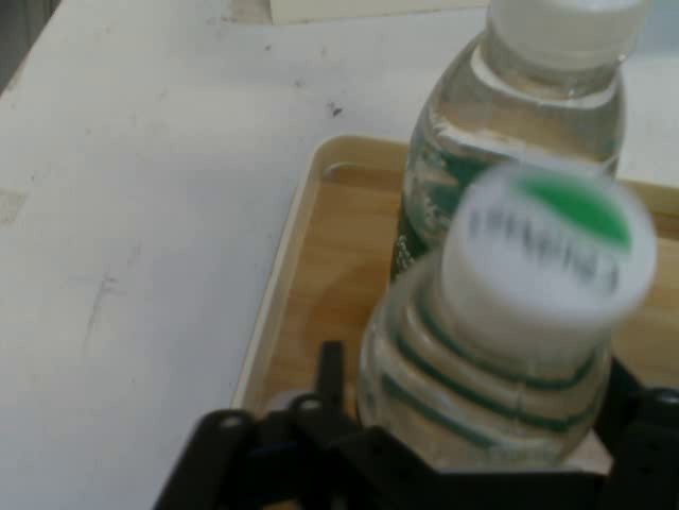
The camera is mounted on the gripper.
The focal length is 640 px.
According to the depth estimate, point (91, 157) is 345mm from the camera.
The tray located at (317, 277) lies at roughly 309mm from the camera.
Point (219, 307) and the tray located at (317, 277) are 49mm apart.
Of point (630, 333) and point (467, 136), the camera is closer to point (467, 136).
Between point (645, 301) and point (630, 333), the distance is 19mm.
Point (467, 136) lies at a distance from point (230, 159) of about 201mm.
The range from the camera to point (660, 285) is 305mm.
